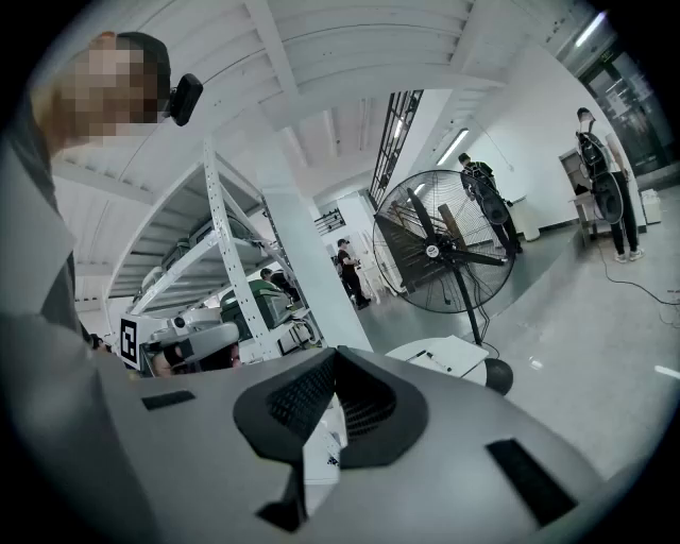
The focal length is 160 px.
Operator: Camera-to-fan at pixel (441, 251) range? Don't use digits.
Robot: Twenty-nine inches.
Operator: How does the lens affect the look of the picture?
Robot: Strong fisheye distortion with dark corners
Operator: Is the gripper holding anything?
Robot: No object is clearly seen held between the gripper's jaws.
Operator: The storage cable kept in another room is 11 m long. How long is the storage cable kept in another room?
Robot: 11 m
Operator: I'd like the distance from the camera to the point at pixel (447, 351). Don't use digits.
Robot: Twenty inches.
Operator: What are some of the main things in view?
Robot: People, a large fan, metal shelving, gripper jaws
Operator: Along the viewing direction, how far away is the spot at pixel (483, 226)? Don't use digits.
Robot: Twenty-two inches.
